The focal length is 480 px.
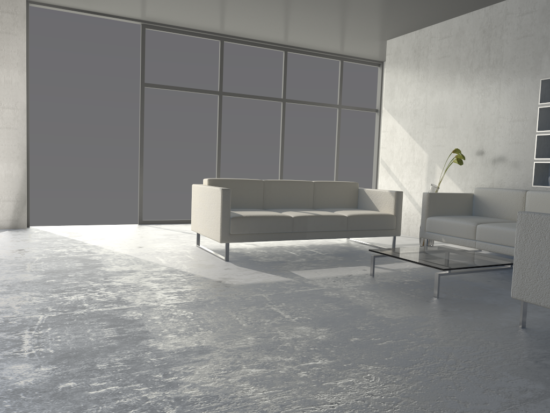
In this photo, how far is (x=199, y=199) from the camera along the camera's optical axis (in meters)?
4.29

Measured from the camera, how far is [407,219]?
5.93 meters

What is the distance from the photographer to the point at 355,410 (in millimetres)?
1520

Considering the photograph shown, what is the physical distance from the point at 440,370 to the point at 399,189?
4.39 meters

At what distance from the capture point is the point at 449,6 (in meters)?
4.93

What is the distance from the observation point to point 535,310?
2754 millimetres

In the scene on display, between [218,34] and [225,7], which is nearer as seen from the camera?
[225,7]

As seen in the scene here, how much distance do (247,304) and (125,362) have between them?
3.06 ft

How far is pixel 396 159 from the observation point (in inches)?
241

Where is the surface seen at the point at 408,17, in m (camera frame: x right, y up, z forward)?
(1.49, 2.10, 5.31)

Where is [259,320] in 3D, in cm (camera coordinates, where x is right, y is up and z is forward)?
(-8, -57, 238)

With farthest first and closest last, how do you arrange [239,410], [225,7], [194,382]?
[225,7], [194,382], [239,410]

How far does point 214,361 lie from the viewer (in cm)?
186

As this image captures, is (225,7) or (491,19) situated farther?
(225,7)

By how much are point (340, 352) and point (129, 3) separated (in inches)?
183

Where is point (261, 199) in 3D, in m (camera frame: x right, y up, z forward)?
(-0.13, 0.06, 4.61)

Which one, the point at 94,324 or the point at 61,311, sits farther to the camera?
the point at 61,311

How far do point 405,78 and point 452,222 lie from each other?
8.08 feet

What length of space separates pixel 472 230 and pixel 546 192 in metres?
0.73

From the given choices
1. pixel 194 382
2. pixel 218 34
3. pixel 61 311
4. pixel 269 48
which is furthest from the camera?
pixel 269 48

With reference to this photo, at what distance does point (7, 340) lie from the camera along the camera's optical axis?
2.00m

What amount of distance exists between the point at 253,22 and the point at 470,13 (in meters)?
2.42

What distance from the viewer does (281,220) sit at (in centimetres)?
403
